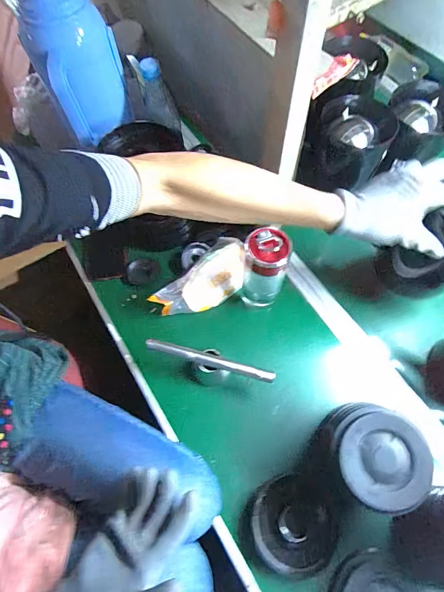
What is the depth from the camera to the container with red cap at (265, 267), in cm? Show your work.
Edge pixels: (270, 227), (263, 306)
Physical size across the view ≈ 12.8 cm
Size in the image = √((270 − 263)² + (306 − 227)²) = 79 px
Focal length ≈ 340 px
Depth = focal length × physical size / size in the image = 340 × 12.8 / 79 = 55.1 cm
